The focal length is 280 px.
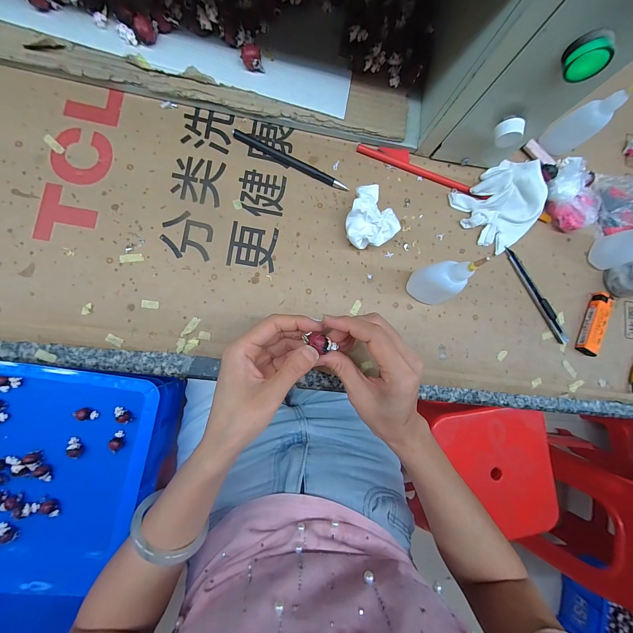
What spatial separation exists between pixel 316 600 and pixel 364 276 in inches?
11.43

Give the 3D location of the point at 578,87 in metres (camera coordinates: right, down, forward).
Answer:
(0.229, -0.200, 0.247)

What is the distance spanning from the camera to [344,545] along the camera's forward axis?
0.285 m

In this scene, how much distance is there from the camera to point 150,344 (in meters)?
0.280

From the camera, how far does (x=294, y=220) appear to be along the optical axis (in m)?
0.314

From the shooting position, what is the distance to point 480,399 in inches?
13.38

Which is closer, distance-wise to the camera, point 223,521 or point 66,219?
point 66,219

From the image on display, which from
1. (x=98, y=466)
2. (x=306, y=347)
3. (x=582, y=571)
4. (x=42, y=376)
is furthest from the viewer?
(x=582, y=571)

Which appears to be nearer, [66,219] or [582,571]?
[66,219]

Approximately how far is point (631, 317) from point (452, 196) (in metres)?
0.303

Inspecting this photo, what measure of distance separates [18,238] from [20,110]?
0.425ft

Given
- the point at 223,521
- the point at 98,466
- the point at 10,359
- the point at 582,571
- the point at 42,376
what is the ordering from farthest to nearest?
the point at 582,571 > the point at 98,466 > the point at 42,376 > the point at 223,521 > the point at 10,359

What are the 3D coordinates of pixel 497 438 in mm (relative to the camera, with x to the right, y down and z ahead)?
(394, 266, 616)

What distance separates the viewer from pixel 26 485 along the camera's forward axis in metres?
0.472

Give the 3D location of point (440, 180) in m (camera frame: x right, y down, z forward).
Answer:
(0.152, -0.168, 0.348)

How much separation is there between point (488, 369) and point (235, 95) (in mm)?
415

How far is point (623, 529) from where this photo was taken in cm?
74.1

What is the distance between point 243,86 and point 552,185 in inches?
15.04

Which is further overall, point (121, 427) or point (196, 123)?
point (121, 427)

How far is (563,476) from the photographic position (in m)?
0.910

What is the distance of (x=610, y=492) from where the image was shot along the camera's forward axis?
0.772 meters

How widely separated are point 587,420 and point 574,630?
2.729 ft

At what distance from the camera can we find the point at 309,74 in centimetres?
31.7
